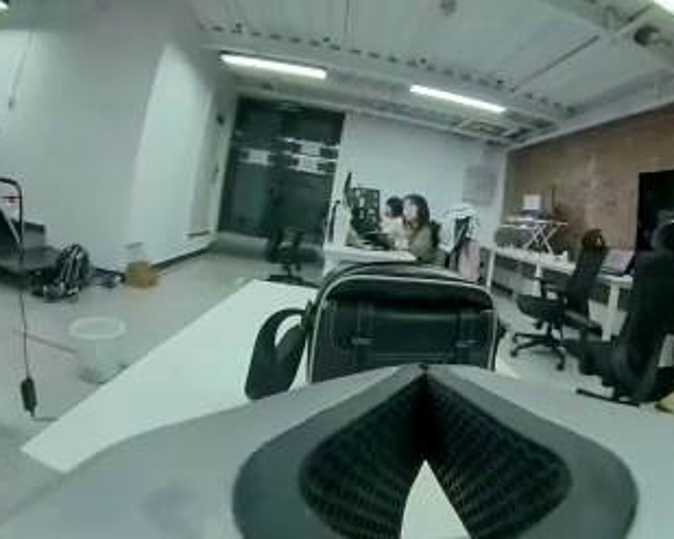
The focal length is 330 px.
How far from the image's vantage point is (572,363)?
2.198 meters

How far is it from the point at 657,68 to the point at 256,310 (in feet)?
12.549

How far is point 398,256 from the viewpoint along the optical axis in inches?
82.63

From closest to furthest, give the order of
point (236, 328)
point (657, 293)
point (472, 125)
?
point (236, 328) < point (657, 293) < point (472, 125)

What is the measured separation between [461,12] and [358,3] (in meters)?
0.931

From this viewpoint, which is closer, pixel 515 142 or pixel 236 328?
pixel 236 328

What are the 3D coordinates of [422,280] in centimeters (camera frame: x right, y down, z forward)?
(10.6, 1.6, 40.8)

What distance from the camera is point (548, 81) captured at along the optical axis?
2815 mm

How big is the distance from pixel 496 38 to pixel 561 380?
3023mm

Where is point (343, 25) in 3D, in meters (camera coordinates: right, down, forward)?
(-0.044, -2.440, 2.788)

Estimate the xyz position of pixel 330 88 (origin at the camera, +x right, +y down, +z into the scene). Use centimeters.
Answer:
(-17.4, -244.0, 409.6)

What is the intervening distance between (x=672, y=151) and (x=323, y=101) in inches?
170.50

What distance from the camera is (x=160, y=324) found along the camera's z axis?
95.50 inches

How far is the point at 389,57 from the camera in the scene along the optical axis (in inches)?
129.82

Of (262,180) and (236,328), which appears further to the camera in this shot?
(262,180)

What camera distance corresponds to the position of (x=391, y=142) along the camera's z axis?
4479 millimetres

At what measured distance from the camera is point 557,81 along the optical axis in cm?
276.1

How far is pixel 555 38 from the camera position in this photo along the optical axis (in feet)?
6.613

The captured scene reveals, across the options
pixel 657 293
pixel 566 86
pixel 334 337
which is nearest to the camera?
pixel 334 337

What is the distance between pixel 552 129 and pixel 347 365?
472.6cm

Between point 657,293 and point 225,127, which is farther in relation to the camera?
point 225,127

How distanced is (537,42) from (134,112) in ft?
12.819

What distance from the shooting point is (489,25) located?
85.26 inches
